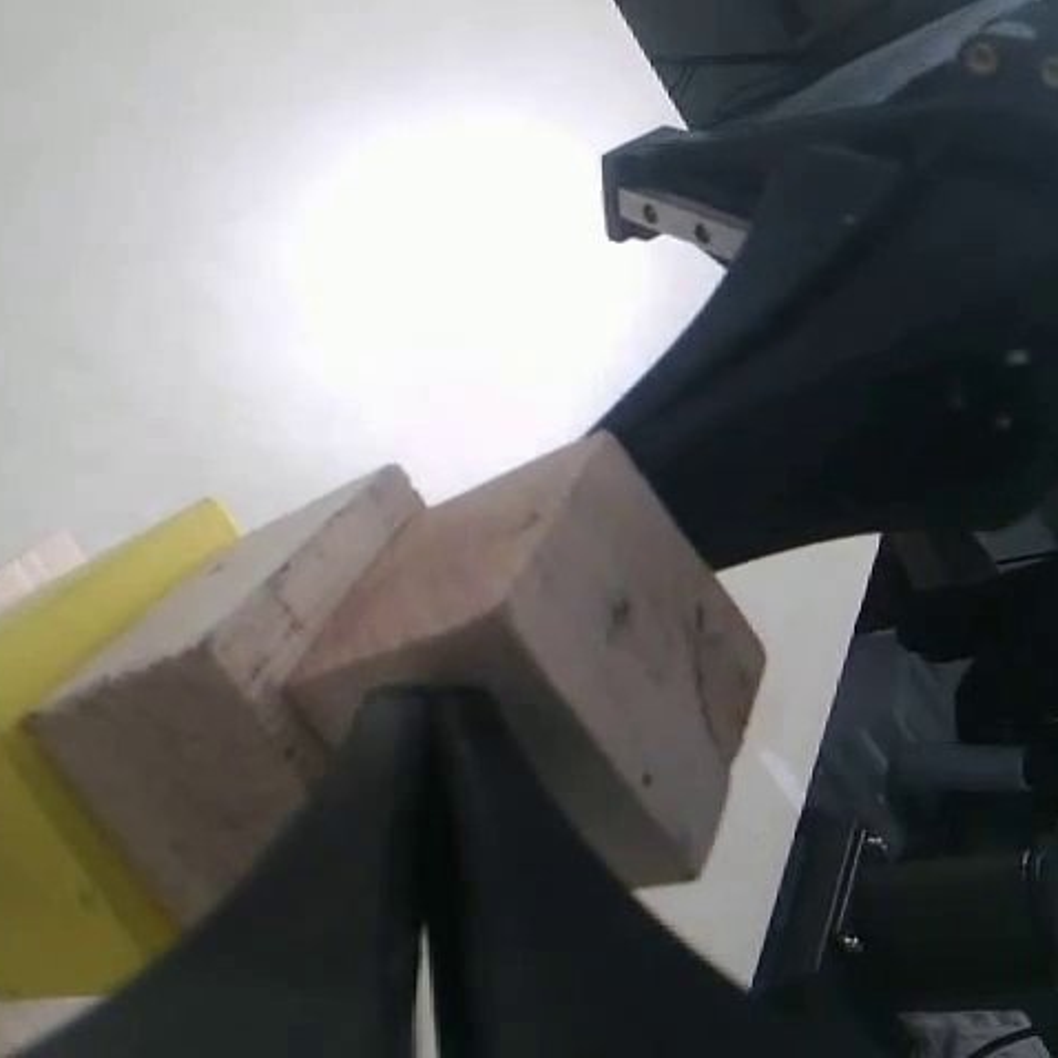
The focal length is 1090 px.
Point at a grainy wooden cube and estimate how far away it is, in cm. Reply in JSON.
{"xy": [554, 592], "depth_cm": 12.7}
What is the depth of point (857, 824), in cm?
59.4
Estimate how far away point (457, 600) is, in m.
0.128
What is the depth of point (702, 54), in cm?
266.7
